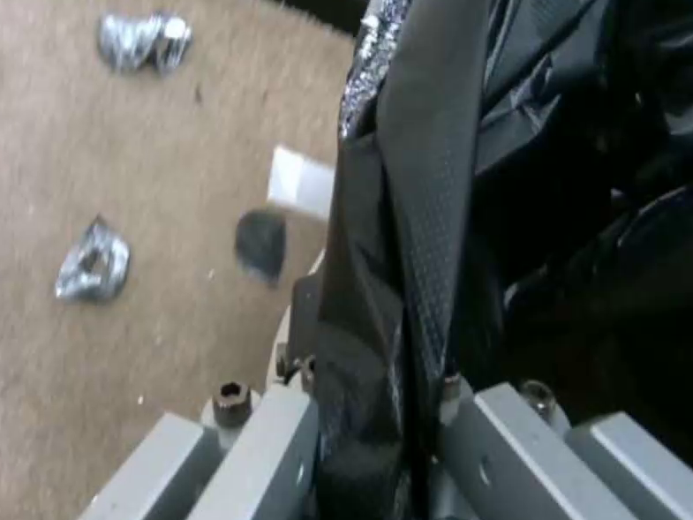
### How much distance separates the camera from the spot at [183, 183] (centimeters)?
about 42.0 centimeters

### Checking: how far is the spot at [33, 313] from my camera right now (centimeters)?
about 34.6 centimeters

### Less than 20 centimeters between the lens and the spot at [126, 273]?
nope

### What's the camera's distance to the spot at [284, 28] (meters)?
about 0.532 meters

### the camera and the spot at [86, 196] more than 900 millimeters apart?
nope

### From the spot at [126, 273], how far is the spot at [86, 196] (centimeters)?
about 6.6 centimeters

